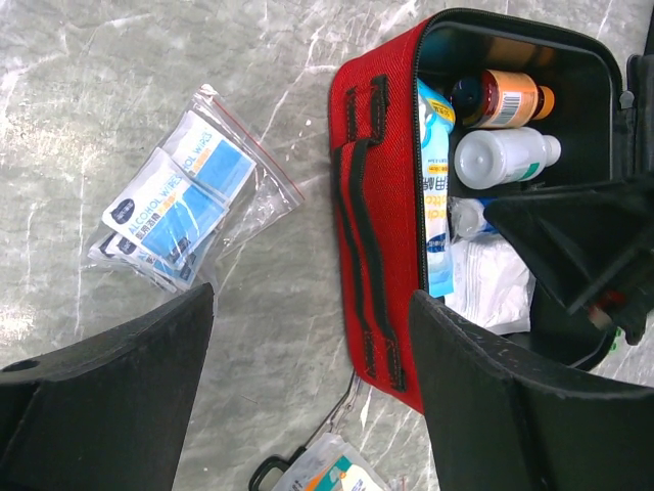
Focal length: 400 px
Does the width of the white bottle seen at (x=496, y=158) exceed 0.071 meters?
No.
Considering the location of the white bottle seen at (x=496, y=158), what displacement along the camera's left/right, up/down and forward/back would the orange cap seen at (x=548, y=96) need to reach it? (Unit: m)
Left: 0.060 meters; down: 0.060 meters; back: 0.035 meters.
